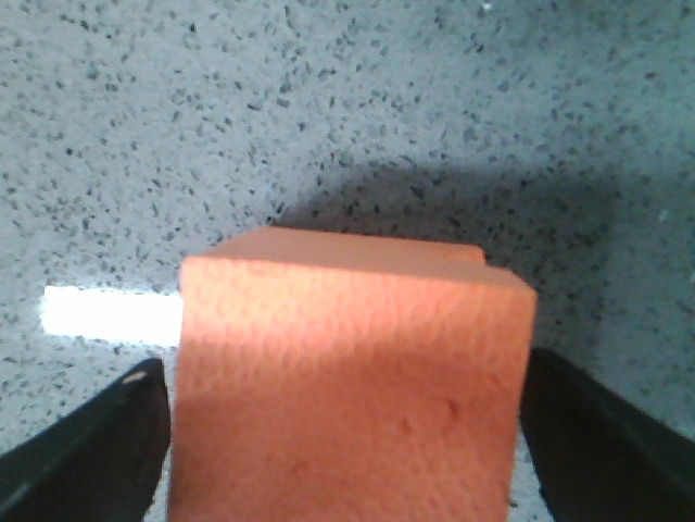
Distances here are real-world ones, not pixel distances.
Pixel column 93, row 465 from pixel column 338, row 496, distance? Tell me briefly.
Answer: Close to 1.5 inches.
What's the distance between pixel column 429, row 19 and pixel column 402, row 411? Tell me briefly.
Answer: Close to 3.9 inches.
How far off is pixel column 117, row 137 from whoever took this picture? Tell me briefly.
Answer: It's 5.7 inches away.
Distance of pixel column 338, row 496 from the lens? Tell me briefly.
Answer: Looks like 3.5 inches.
